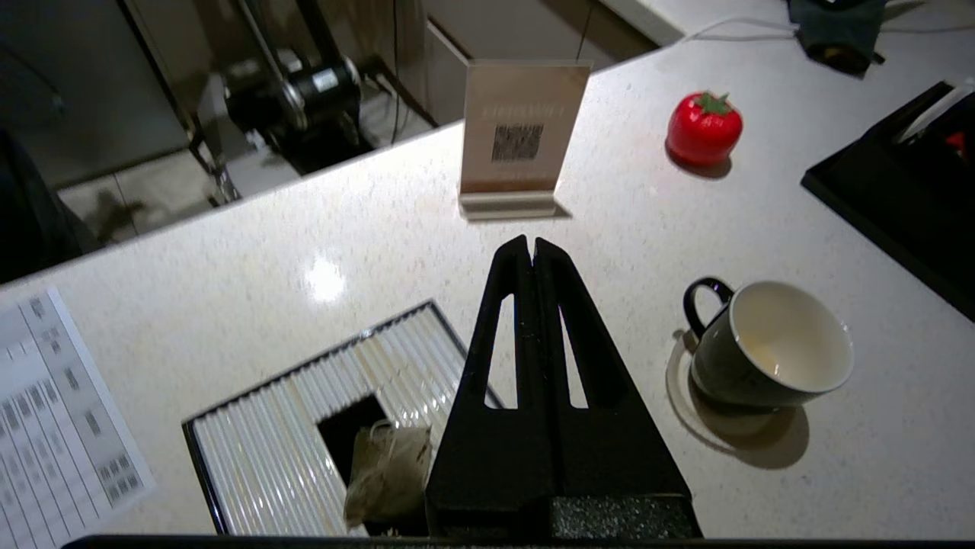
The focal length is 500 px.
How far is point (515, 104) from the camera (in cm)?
41.6
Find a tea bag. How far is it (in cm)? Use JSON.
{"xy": [391, 451], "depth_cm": 21.4}
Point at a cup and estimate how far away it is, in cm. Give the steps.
Pixel: (773, 353)
Edges: (762, 409), (771, 281)
Size in the image = sqrt((771 - 762)^2 + (409 - 281)^2) = 128 px
True size ≈ 9.5 cm
Depth = focal length * true size / size in the image = 500 * 9.5 / 128 = 37.1 cm
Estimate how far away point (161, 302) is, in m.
0.419
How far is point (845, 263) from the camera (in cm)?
51.8
